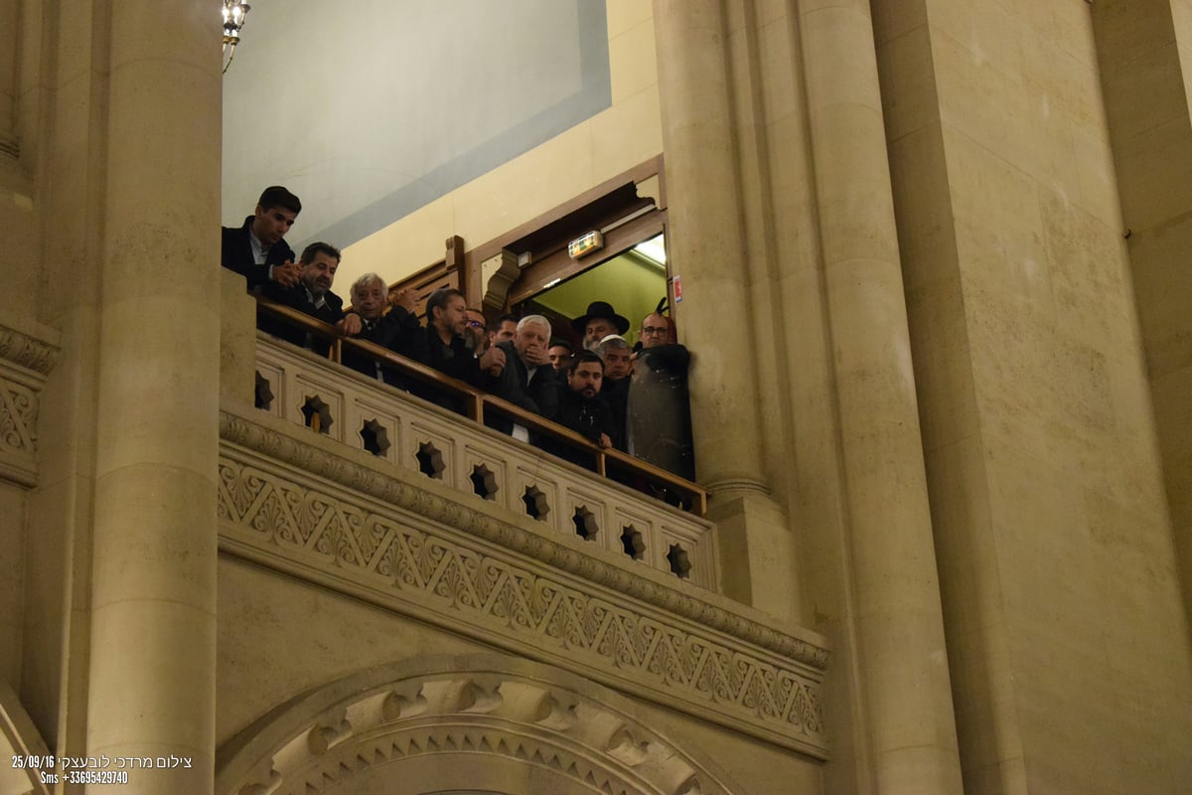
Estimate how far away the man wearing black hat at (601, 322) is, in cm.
1289.1
